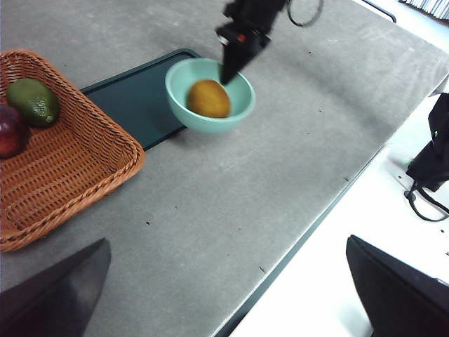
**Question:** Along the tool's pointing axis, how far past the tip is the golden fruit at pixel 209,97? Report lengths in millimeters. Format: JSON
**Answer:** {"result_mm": 377}

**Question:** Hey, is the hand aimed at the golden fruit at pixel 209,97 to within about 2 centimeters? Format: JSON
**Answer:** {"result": false}

